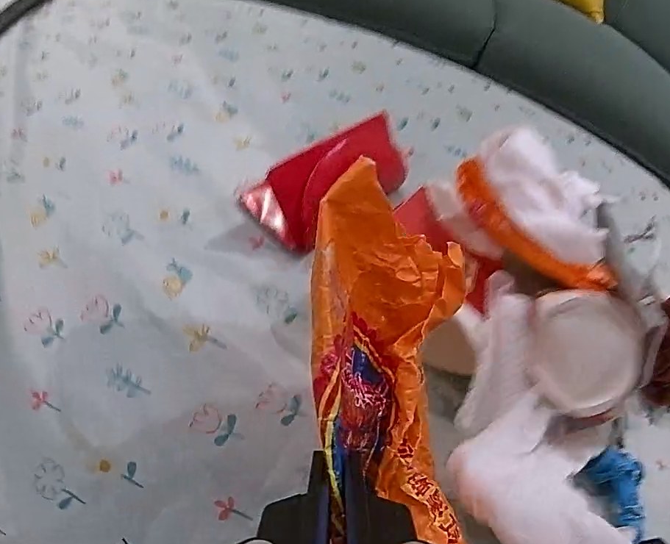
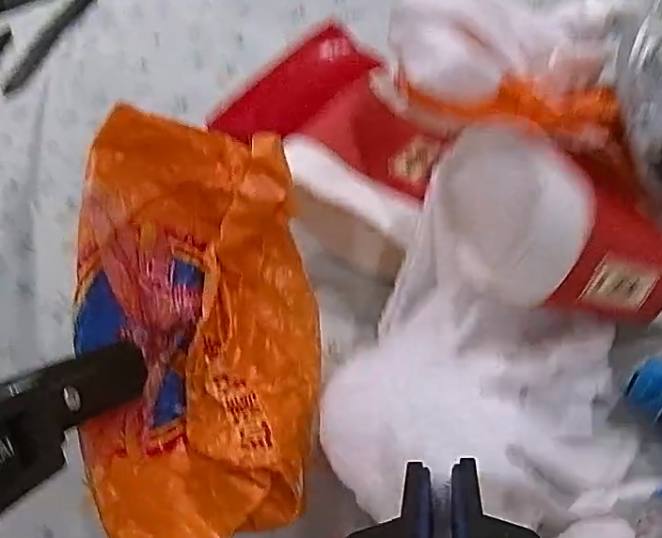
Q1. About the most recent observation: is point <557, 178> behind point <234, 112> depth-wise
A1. No

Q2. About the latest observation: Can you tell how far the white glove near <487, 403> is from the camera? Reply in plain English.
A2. The white glove near <487, 403> is at a depth of 16.8 centimetres.

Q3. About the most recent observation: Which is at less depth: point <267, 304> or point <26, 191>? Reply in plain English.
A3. Between point <267, 304> and point <26, 191>, the one that comes first in depth is point <267, 304>.

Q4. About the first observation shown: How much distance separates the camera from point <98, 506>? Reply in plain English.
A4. Seen from the camera, point <98, 506> lies at a depth of 15.0 centimetres.

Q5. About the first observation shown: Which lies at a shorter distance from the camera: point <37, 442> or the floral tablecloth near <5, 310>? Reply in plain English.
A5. Point <37, 442> and the floral tablecloth near <5, 310> differ in depth, and the closer of them is point <37, 442>.

